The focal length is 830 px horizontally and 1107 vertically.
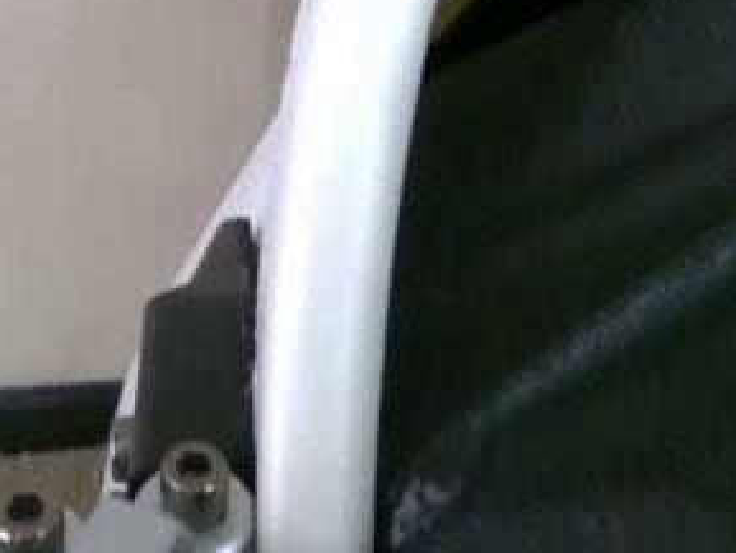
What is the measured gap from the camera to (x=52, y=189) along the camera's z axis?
0.459m

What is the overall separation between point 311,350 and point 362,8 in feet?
0.082

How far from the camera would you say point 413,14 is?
0.270ft

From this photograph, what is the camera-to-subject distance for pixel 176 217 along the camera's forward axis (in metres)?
0.500

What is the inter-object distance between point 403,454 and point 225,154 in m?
0.414

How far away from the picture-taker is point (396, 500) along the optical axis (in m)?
0.083

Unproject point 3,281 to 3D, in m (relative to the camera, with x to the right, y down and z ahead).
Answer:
(-0.228, 0.003, 0.485)

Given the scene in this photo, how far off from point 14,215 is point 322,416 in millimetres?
435

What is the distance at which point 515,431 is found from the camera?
86 millimetres

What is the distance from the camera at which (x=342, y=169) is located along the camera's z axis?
0.260 ft

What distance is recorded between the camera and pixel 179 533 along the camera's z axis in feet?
0.260

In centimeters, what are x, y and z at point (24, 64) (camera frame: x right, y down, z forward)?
(-18.2, -8.5, 41.3)

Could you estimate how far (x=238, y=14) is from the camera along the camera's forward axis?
0.438m

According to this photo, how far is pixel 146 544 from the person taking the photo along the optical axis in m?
0.077

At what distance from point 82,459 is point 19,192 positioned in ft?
0.609

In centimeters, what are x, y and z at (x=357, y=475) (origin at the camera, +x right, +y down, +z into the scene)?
(-0.1, 1.5, 8.2)
